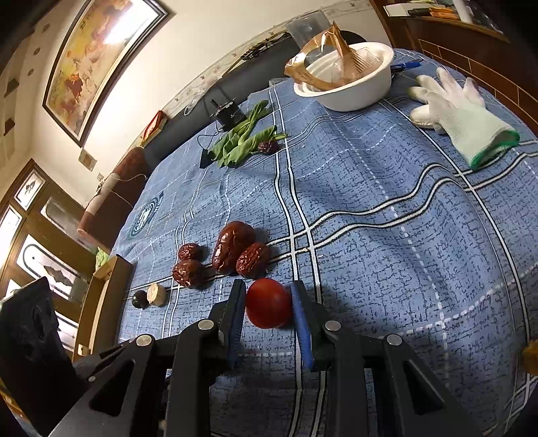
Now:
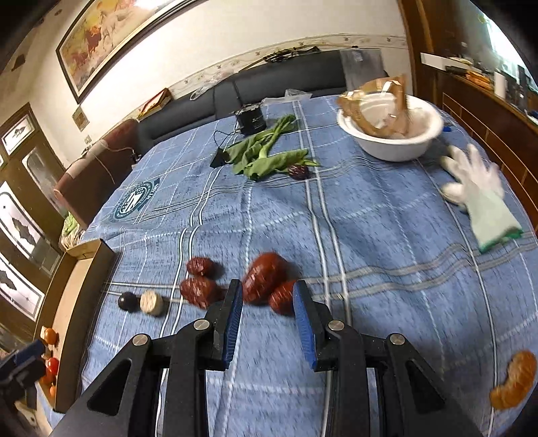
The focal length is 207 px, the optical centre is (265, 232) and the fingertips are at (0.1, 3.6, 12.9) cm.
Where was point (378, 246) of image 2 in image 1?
[344, 192]
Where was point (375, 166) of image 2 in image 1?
[341, 119]
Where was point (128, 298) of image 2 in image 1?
[140, 296]
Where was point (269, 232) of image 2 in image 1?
[243, 207]
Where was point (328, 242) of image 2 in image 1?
[290, 200]
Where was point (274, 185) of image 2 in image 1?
[250, 166]
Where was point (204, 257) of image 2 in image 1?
[192, 243]
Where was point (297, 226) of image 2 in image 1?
[263, 194]
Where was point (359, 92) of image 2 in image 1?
[301, 55]
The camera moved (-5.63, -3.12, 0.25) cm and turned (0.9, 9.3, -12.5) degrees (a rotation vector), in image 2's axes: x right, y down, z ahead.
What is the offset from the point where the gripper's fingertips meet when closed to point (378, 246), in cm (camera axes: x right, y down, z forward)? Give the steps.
Match in image 1: (344, 192)
Lens distortion: too large to triangulate
Depth ≈ 16.0 cm
Right of the camera ≈ 9.8 cm
Down from the camera ≈ 1.3 cm
Offset = (right, down, depth) - fingertips = (9.8, 1.3, 16.0) - (0.1, 3.6, 12.9) = (9.7, -2.3, 3.1) cm
Between the fingers? no
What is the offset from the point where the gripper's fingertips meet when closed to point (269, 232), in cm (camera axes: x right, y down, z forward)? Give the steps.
Match in image 1: (243, 207)
Lens distortion: small
Corrected for the turn = (243, 207) rotated by (-0.9, -9.3, 12.5) degrees = (214, 202)
Parallax in x = 214 - 269 = -55 px
Pixels from centre = 214 - 265 = -51 px
Depth = (focal length * move right - pixels from centre * move ahead) / parallax = (207 * (-5.63) - (-51) * 0.25) / (-55) = (-1165.41 - (-12.75)) / (-55) = -1152.66 / (-55) = 21.0 cm
Right of the camera = (x - centre x) * depth / focal length = (269 - 265) * 21.0 / 207 = 0.4 cm
Down from the camera = (y - centre y) * depth / focal length = (232 - 232) * 21.0 / 207 = 0.0 cm
Offset = (right, down, depth) - fingertips = (0.4, 0.0, 21.0) - (0.1, 3.6, 12.9) = (0.3, -3.6, 8.1) cm
Between the fingers? no
